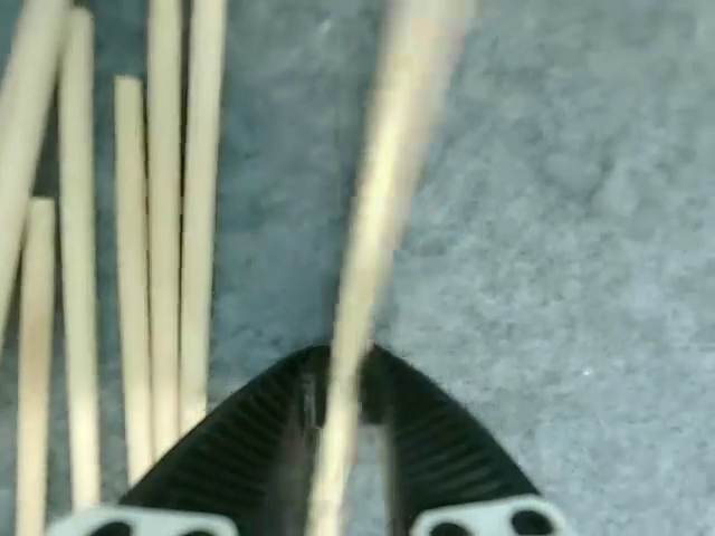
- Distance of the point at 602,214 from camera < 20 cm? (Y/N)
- Y.
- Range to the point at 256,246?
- From where the picture was taken, the point at 256,246 is about 13.3 cm away.
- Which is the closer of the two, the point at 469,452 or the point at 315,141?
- Checking the point at 469,452 against the point at 315,141, the one with less depth is the point at 469,452.
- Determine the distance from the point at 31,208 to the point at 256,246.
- Measured in 3D, the distance from the point at 31,208 to the point at 256,246 is 5.3 cm.
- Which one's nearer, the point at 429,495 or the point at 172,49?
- Between the point at 429,495 and the point at 172,49, the one closer to the camera is the point at 429,495.
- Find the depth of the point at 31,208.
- Relative to the camera, the point at 31,208 sits at a depth of 12.0 cm.
